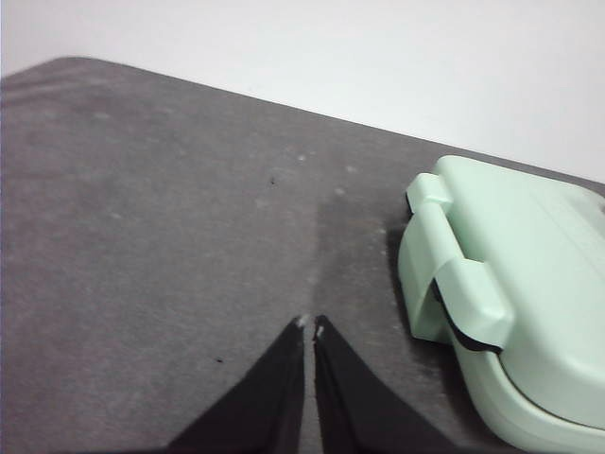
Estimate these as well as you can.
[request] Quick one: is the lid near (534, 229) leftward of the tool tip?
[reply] Nope
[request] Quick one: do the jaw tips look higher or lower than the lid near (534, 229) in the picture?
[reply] In the picture, the jaw tips appear lower than the lid near (534, 229).
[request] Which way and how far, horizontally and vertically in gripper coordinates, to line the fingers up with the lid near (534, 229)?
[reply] Move 15.5 centimeters right and 3.5 centimeters down.
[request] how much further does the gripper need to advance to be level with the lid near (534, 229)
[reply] About 17.5 centimeters along the axis.
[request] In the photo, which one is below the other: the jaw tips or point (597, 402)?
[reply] Point (597, 402) appears below the jaw tips in the photo.
